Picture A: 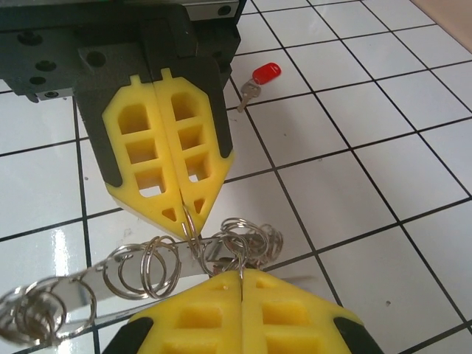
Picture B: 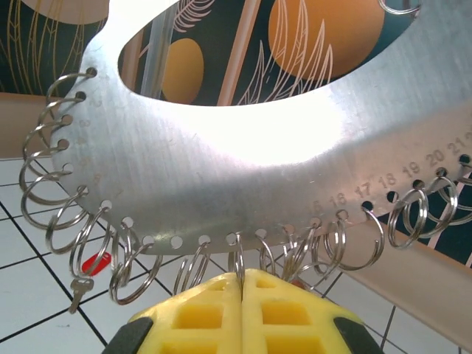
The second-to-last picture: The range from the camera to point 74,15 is 9 centimetres.
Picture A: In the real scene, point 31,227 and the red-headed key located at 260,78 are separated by 31 centimetres, point to point.
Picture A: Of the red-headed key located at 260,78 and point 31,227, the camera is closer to point 31,227.
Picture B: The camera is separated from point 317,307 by 7 centimetres.
